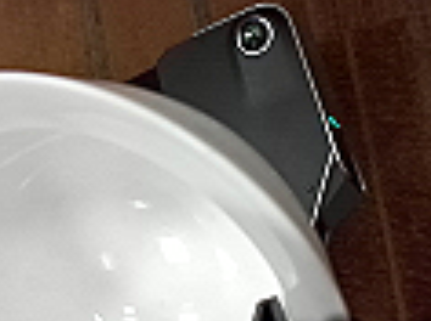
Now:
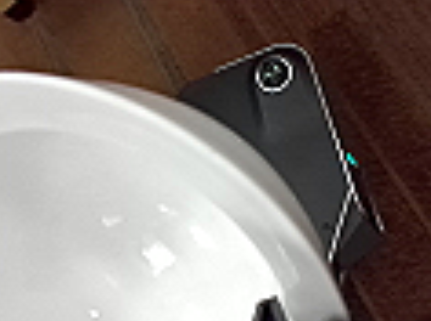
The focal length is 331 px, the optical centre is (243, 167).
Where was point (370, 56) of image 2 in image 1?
[409, 82]
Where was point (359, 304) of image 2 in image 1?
hidden
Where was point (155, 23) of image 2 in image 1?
out of view
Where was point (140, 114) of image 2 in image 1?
on the gripper
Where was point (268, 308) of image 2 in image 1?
on the gripper
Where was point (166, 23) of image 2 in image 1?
out of view
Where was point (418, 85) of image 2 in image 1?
out of view
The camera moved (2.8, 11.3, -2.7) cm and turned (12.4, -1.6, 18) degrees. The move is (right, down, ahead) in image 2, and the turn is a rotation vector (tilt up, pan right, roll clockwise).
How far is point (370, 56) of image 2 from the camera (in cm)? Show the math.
Match in image 1: (409, 82)
Lens distortion: small
With the camera's turn undone = (409, 82) rotated by (-12.4, 1.6, -18) degrees = (390, 107)
Disparity in y = 107 − 56 = 51 px
Pixels from centre = 107 − 167 = -60 px
Depth = (focal length × move down − pixels from centre × move ahead) / disparity = (331 × 11.3 − (-60) × (-2.7)) / 51 = (3740.3 − 162) / 51 = 3578.3 / 51 = 70.2 cm
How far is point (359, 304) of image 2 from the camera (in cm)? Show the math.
Match in image 1: hidden, so can't triangulate
Estimated depth ≈ 65.9 cm
